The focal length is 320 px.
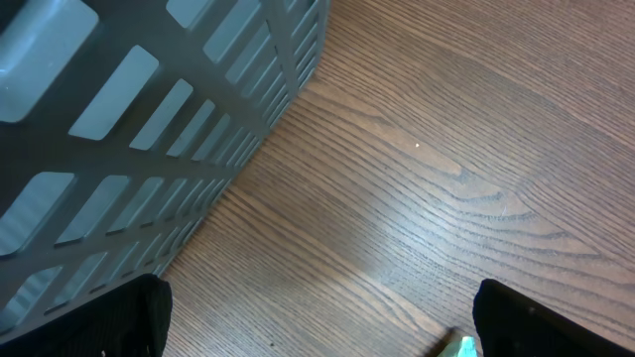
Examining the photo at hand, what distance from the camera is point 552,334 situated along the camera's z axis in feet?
0.213

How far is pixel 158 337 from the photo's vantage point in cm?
9.3

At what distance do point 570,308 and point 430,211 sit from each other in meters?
0.140

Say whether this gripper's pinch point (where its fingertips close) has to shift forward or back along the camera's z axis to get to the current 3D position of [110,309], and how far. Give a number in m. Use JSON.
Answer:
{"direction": "back", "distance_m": 0.023}

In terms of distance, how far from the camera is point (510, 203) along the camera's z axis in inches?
10.81

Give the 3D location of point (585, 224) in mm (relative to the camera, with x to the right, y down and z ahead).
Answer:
(226, 38, 270)

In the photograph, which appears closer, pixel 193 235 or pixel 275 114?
pixel 275 114

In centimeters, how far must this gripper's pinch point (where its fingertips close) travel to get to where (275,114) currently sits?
18.9

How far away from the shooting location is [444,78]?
11.20 inches

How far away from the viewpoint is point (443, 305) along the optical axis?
0.273 meters

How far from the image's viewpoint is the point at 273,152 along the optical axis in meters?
0.289

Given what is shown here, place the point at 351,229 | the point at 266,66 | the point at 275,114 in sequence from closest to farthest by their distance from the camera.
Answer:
the point at 266,66 → the point at 275,114 → the point at 351,229

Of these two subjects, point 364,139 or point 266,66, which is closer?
point 266,66

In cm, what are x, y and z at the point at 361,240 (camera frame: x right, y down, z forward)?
(3.7, 5.3, 28.0)

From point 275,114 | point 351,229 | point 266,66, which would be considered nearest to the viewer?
point 266,66

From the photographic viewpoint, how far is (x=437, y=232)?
27.7 centimetres

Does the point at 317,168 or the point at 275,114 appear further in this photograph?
the point at 317,168

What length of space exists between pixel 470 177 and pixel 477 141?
0.032 metres

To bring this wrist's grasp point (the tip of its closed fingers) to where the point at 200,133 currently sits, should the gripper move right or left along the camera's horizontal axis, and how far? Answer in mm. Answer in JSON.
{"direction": "left", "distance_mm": 57}

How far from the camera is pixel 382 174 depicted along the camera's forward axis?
28.2 centimetres

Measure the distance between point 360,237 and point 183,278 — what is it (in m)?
0.162

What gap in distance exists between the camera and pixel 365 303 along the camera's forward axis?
27.6 centimetres

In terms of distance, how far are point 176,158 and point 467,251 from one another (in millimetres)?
241

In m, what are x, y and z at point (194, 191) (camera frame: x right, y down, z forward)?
(-0.081, 0.008, 0.211)

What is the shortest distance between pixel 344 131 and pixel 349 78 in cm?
4.8

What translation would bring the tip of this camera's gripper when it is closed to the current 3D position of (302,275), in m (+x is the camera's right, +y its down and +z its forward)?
(-0.014, 0.050, 0.186)

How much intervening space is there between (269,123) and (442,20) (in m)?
0.182
